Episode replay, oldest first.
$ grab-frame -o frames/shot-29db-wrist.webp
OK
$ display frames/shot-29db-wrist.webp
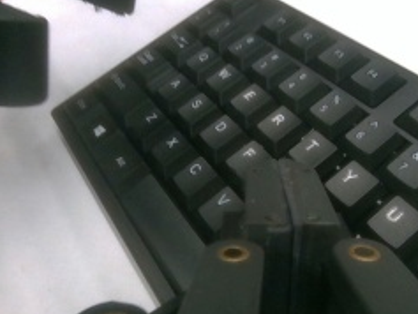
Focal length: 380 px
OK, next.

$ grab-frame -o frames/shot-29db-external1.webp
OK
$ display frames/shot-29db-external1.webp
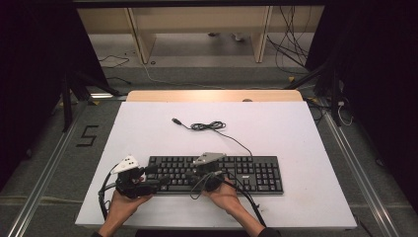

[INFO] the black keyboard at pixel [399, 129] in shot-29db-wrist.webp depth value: 131 mm.
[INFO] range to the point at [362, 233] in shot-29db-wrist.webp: 117 mm.
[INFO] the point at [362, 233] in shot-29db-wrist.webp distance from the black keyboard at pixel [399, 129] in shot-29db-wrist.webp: 42 mm.
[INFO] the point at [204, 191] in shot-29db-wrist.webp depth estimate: 143 mm.
